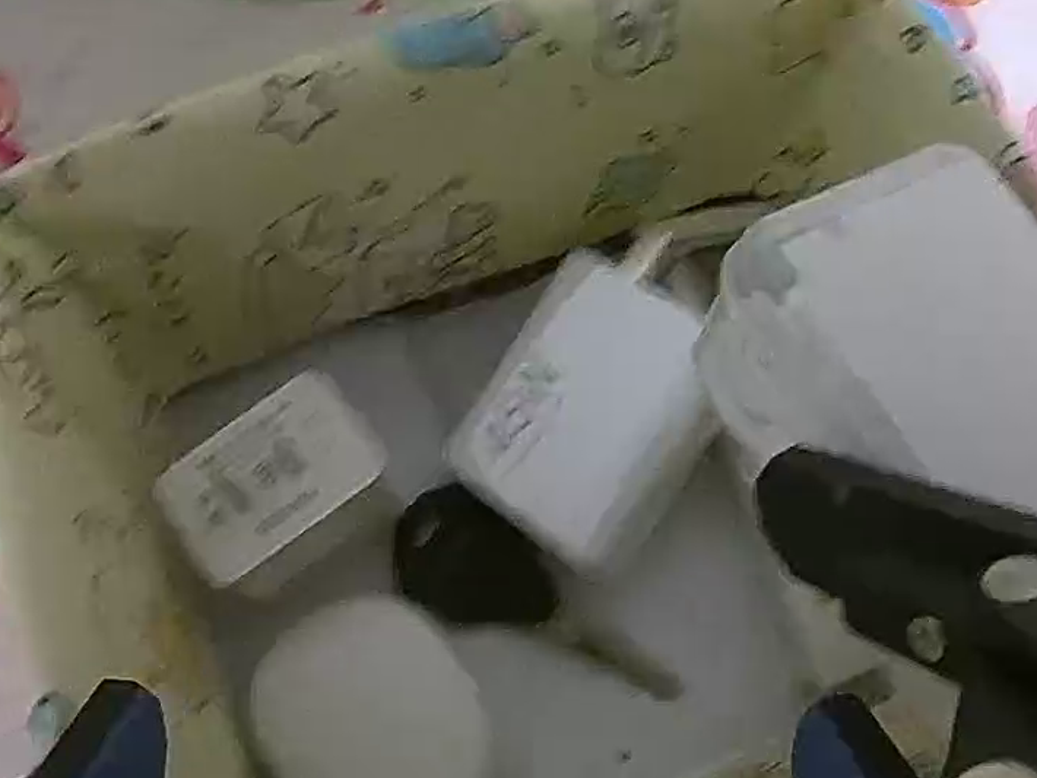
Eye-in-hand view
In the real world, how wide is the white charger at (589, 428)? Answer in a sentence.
A gripper closing on the white charger at (589, 428) needs an opening of about 4.6 cm.

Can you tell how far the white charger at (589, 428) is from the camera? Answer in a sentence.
As far as I can tell, the white charger at (589, 428) is 18.3 cm from the camera.

